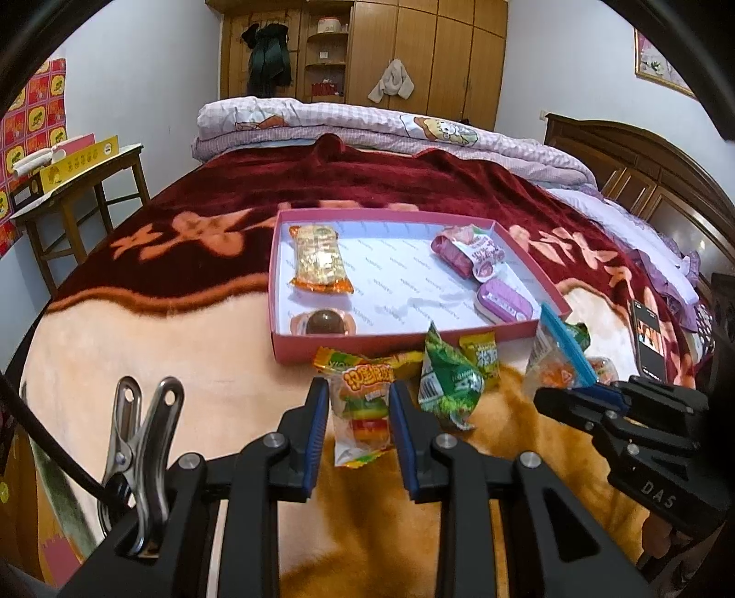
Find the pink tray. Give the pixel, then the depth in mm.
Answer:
[368,343], 182 mm

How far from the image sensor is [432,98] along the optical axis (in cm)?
210.0

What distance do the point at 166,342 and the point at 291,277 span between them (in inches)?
4.95

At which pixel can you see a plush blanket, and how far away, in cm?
(152, 350), 18.6 cm

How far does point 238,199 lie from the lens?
1.259 ft

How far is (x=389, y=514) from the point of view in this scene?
0.418 feet

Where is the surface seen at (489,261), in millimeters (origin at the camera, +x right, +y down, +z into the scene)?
(141, -57, 271)

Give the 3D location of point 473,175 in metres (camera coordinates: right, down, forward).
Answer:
(0.336, -0.395, 0.681)

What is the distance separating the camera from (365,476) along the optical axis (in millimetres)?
143

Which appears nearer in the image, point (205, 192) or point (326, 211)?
point (326, 211)

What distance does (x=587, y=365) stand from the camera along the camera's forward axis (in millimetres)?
99

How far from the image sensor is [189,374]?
0.577ft

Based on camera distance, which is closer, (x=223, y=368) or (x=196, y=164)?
(x=223, y=368)

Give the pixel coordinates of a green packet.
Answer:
(448, 387)

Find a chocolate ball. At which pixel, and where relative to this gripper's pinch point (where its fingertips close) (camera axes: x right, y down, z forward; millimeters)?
(325, 322), offset (-21, -29, 73)

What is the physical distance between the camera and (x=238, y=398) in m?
0.169

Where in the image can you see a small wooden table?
(78,193)

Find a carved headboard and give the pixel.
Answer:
(643, 175)

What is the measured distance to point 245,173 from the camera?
1.786 feet

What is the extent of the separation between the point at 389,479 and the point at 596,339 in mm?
293

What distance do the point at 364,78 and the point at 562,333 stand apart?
288.4 centimetres

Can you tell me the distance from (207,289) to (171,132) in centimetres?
239.3
